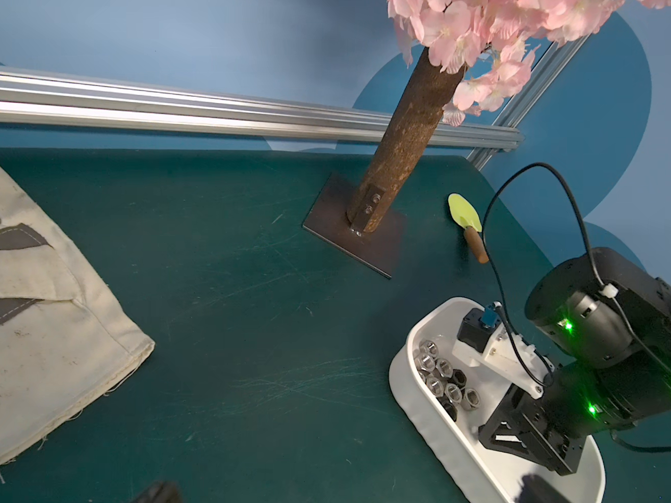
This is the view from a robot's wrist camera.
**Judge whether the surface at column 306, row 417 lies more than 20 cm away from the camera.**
Yep

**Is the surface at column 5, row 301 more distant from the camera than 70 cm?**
Nope

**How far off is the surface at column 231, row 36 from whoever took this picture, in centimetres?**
Approximately 39.2 cm

